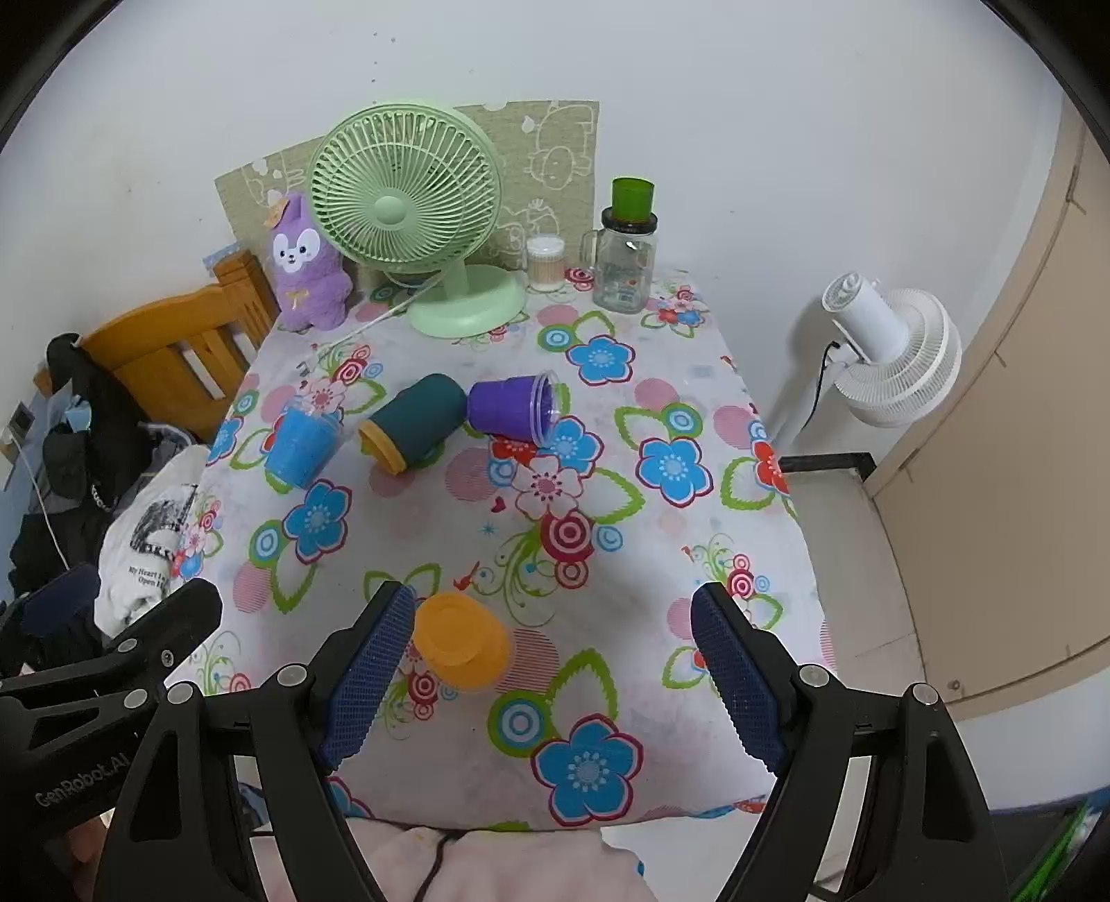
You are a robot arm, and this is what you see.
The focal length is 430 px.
grip width for the purple cup at (514, 409): 0.060 m.
length (the purple cup at (514, 409)): 0.094 m.
